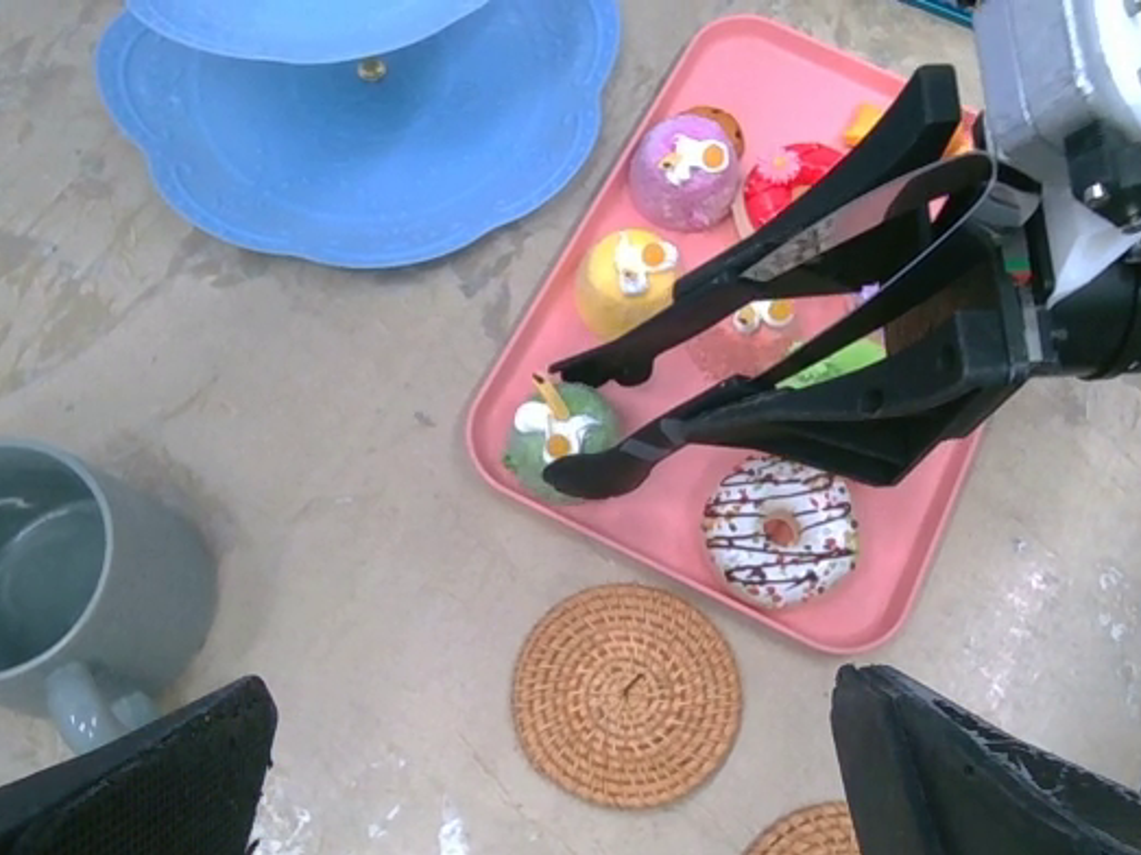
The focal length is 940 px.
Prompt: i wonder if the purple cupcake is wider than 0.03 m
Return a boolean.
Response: True

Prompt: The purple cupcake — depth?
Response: Approximately 0.448 m

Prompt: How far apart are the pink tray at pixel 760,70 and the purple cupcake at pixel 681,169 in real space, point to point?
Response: Approximately 0.110 m

